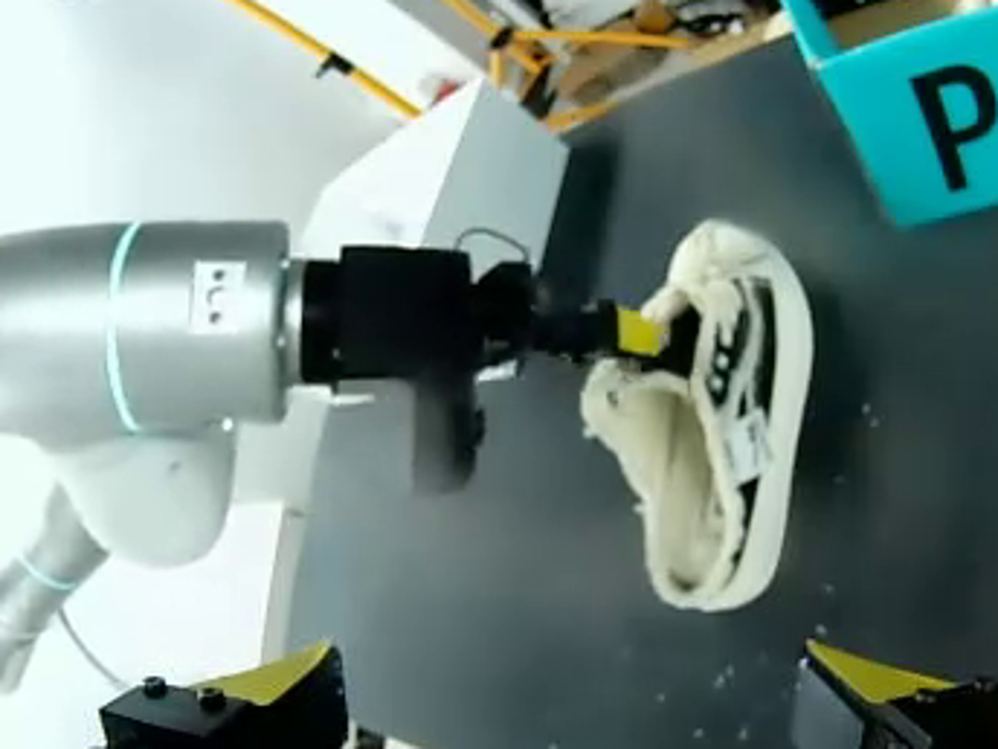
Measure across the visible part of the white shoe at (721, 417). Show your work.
True size ≈ 13.4 cm
Edges: (585, 396), (799, 430)
Size in the image = √((799 − 585)² + (430 − 396)²) = 217 px
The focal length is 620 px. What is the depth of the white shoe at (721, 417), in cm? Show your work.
Depth = focal length × true size / size in the image = 620 × 13.4 / 217 = 38.3 cm
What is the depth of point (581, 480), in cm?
48.6
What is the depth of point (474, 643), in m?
0.51
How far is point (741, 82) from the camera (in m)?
0.51
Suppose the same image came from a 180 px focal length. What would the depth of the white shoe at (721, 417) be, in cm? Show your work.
Depth = focal length × true size / size in the image = 180 × 13.4 / 217 = 11.1 cm
